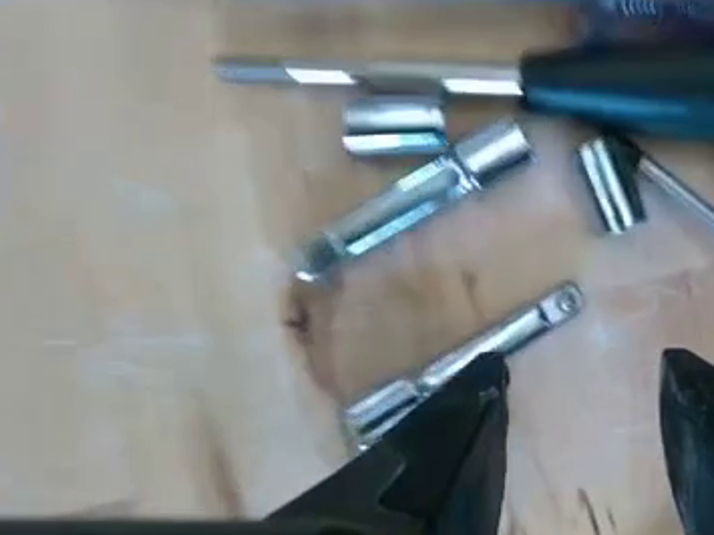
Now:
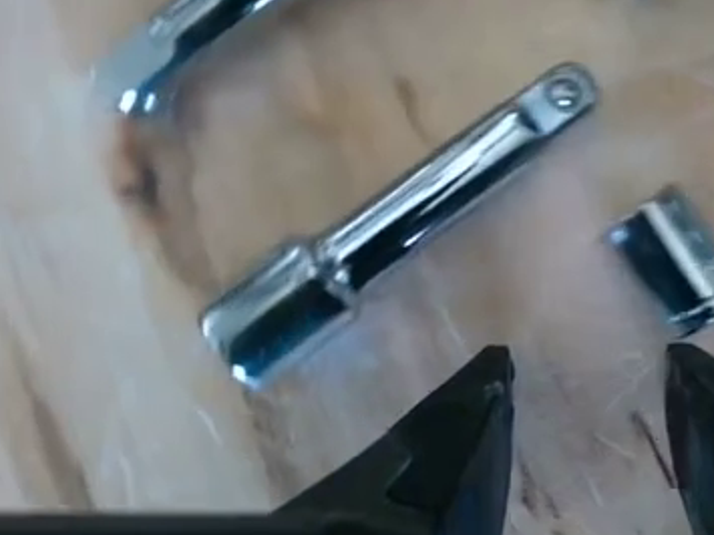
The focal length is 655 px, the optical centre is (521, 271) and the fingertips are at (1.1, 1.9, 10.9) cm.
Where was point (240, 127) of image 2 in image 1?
[364, 291]
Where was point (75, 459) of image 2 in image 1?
[237, 488]
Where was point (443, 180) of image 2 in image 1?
[489, 346]
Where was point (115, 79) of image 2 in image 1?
[295, 254]
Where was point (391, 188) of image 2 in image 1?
[457, 346]
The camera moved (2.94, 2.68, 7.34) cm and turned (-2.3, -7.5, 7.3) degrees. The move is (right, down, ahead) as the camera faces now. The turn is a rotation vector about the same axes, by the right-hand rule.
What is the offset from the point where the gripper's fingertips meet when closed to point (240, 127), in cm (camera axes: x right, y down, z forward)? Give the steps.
In image 1: (364, 291)
Lens distortion: small
Corrected for the turn = (364, 291) rotated by (2.3, 7.5, -7.3) degrees = (454, 279)
Disparity in x = 454 − 240 = 214 px
Pixels from centre = 454 − 521 = -67 px
Depth = (focal length × move right − pixels from centre × move ahead) ÷ disparity = (655 × 2.94 − (-67) × 7.34) ÷ 214 = (1925.7 − (-491.78)) ÷ 214 = 2417.48 ÷ 214 = 11.3 cm
Right of the camera = (x − centre x) × depth ÷ focal length = (240 − 521) × 11.3 ÷ 655 = -4.8 cm
Down from the camera = (y − centre y) × depth ÷ focal length = (127 − 271) × 11.3 ÷ 655 = -2.5 cm
Offset = (right, down, depth) − fingertips = (-4.8, -2.5, 11.3) − (1.1, 1.9, 10.9) = (-5.9, -4.4, 0.4) cm
Between the fingers? no
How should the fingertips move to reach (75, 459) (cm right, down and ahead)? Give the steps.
In image 1: (237, 488)
Lens distortion: small
Corrected for the turn = (237, 488) rotated by (2.3, 7.5, -7.3) degrees = (363, 478)
Disparity in x = 363 − 75 = 288 px
Pixels from centre = 363 − 521 = -158 px
Depth = (focal length × move right − pixels from centre × move ahead) ÷ disparity = (655 × 2.94 − (-158) × 7.34) ÷ 288 = (1925.7 − (-1159.72)) ÷ 288 = 3085.42 ÷ 288 = 10.7 cm
Right of the camera = (x − centre x) × depth ÷ focal length = (75 − 521) × 10.7 ÷ 655 = -7.3 cm
Down from the camera = (y − centre y) × depth ÷ focal length = (459 − 271) × 10.7 ÷ 655 = 3.1 cm
Offset = (right, down, depth) − fingertips = (-7.3, 3.1, 10.7) − (1.1, 1.9, 10.9) = (-8.4, 1.2, -0.2) cm
Between the fingers? no
